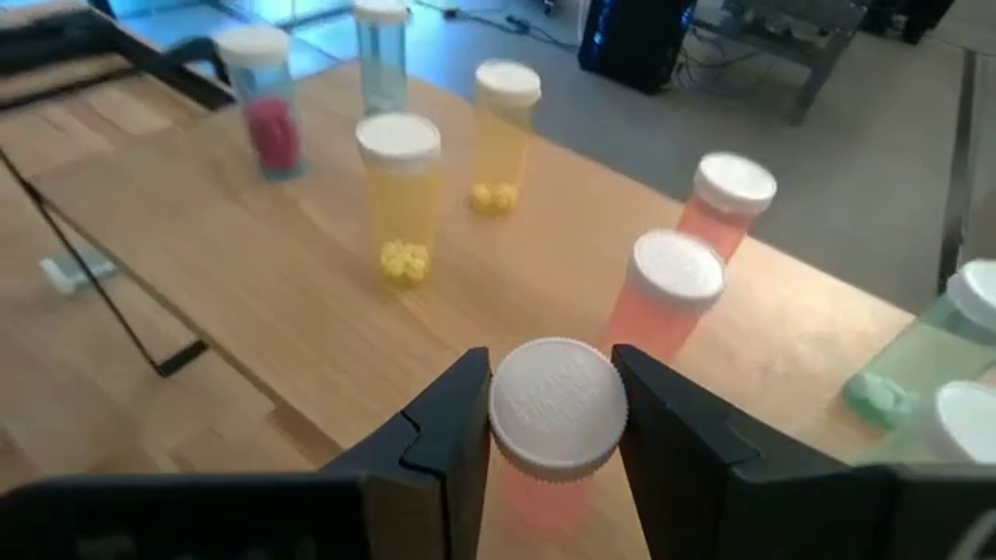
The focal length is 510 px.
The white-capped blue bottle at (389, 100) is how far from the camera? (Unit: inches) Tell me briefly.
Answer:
From the viewpoint of this photo, the white-capped blue bottle at (389, 100) is 10.6 inches away.
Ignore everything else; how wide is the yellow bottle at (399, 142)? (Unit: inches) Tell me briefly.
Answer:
A gripper closing on the yellow bottle at (399, 142) needs an opening of about 0.9 inches.
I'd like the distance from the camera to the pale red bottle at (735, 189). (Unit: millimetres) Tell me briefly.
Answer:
The distance between the lens and the pale red bottle at (735, 189) is 164 millimetres.
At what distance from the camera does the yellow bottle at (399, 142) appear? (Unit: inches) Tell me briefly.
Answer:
The distance from the camera to the yellow bottle at (399, 142) is 6.2 inches.
